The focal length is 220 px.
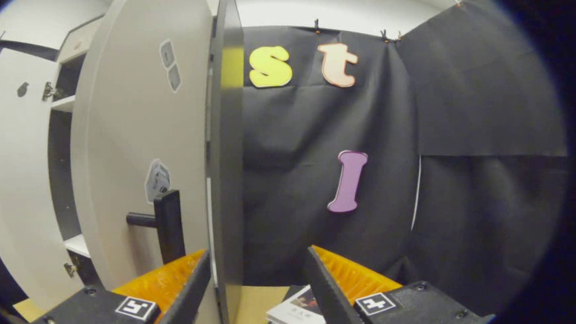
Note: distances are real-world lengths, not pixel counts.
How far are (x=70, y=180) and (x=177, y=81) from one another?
570 mm

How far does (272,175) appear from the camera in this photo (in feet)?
2.868

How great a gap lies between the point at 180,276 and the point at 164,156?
126mm

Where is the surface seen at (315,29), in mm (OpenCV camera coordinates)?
(179, -753, 870)

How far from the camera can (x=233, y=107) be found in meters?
0.428

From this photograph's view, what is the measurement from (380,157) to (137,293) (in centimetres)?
96.7

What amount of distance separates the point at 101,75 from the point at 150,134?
7.6 centimetres

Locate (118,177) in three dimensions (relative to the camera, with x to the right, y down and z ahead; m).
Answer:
(-0.105, 0.010, 0.101)

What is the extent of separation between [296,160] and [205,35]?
26.40 inches

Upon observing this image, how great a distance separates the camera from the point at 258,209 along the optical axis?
2.860ft

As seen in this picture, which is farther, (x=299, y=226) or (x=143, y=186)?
(x=299, y=226)

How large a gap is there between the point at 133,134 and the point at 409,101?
42.97 inches

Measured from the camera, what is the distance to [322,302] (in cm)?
9.5

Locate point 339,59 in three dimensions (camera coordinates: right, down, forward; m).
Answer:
(0.266, -0.540, 0.877)

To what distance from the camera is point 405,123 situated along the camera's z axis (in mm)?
887

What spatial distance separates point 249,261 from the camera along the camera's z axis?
86.9cm

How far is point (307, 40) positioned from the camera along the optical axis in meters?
0.869

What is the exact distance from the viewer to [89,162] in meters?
0.074

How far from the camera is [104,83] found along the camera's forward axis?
3.12 inches

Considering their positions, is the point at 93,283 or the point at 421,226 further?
the point at 421,226

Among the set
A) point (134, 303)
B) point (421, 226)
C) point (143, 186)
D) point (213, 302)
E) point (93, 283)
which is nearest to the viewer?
point (134, 303)

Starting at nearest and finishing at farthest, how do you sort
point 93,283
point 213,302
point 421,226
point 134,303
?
point 134,303 < point 213,302 < point 93,283 < point 421,226

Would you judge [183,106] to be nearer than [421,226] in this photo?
Yes
